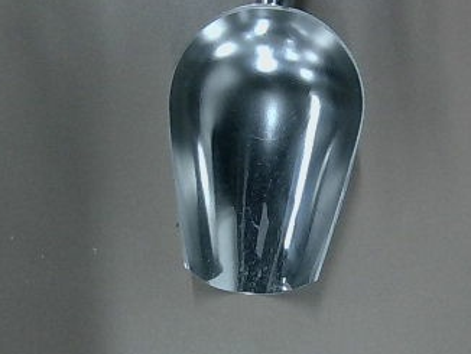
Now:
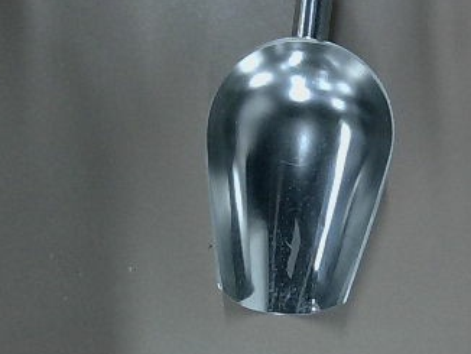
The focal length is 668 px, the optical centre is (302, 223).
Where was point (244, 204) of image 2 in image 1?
[211, 181]
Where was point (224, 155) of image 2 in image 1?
[188, 130]
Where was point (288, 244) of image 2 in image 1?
[257, 222]
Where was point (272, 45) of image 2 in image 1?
[236, 12]
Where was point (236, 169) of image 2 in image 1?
[201, 145]
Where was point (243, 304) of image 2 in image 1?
[211, 283]
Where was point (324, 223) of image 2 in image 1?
[294, 199]
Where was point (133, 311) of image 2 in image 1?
[99, 293]
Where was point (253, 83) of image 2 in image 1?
[218, 53]
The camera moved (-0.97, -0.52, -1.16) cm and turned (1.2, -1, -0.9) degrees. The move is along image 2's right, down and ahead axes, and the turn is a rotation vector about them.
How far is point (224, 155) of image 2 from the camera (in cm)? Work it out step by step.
Same point in image 1: (188, 130)
Lens distortion: small
Without the rotation = (188, 130) rotated by (-1.2, 1, 0.9) degrees = (202, 143)
Parallax in x = 202 - 224 = -22 px
Pixels from centre = 202 - 302 = -100 px
Depth = (focal length × move right - pixels from centre × move ahead) / parallax = (668 × (-0.97) - (-100) × (-1.16)) / (-22) = (-647.96 - 116) / (-22) = -763.96 / (-22) = 34.7 cm
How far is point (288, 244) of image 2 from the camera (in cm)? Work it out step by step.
Same point in image 1: (257, 222)
Lens distortion: small
Without the rotation = (257, 222) rotated by (-1.2, 1, 0.9) degrees = (269, 235)
Parallax in x = 269 - 288 = -19 px
Pixels from centre = 269 - 302 = -33 px
Depth = (focal length × move right - pixels from centre × move ahead) / parallax = (668 × (-0.97) - (-33) × (-1.16)) / (-19) = (-647.96 - 38.28) / (-19) = -686.24 / (-19) = 36.1 cm
